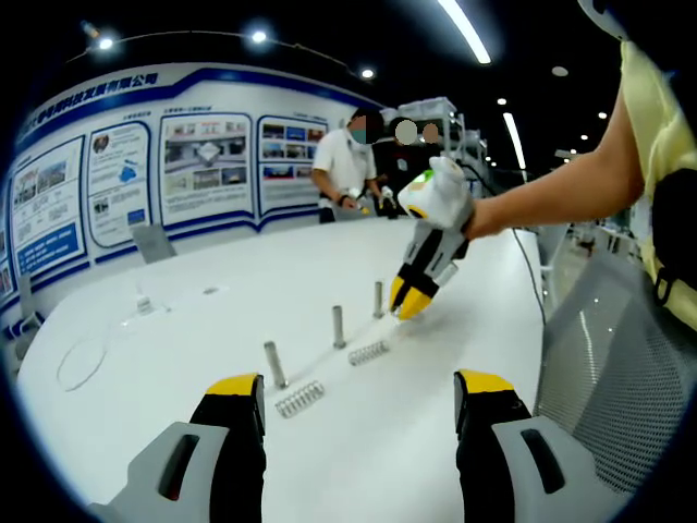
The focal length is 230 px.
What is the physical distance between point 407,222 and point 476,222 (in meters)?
1.205

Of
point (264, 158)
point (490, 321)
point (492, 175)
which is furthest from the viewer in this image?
point (492, 175)

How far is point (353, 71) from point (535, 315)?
3616 millimetres

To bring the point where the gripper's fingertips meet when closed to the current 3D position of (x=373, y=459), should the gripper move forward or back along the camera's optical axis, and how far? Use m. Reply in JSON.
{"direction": "forward", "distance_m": 0.024}

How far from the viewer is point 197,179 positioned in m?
1.675

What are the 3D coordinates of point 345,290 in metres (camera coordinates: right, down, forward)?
(-0.017, 0.045, 0.469)

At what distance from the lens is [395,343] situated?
297 millimetres

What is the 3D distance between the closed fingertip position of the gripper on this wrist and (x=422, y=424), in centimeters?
11.8

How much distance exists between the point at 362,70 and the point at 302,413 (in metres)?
3.560

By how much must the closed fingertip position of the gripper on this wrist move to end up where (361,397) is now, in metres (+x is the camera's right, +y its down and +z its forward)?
(0.004, 0.074, 0.095)

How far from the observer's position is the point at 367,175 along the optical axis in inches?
62.20

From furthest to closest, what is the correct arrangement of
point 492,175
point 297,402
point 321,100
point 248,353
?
point 492,175 > point 321,100 > point 248,353 > point 297,402

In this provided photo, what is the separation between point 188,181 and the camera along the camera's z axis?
1.616m

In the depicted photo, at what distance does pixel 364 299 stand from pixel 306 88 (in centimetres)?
294.2

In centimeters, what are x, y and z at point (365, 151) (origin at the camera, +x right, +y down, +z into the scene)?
(7.9, -81.3, 147.4)

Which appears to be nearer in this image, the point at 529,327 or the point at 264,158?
the point at 529,327

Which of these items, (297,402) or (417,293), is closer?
(297,402)

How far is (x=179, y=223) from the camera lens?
1645 mm

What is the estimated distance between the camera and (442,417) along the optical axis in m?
0.174

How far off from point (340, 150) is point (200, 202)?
1.413m

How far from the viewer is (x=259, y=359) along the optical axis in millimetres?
264

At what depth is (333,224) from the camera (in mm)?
1384

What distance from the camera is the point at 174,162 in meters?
1.453

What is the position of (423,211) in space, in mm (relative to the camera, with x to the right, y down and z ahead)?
(78, -63, 248)

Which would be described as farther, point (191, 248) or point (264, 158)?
point (264, 158)

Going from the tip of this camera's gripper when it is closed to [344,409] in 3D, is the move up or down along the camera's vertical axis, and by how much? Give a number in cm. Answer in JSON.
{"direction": "down", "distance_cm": 7.9}

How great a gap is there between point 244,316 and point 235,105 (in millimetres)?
2419
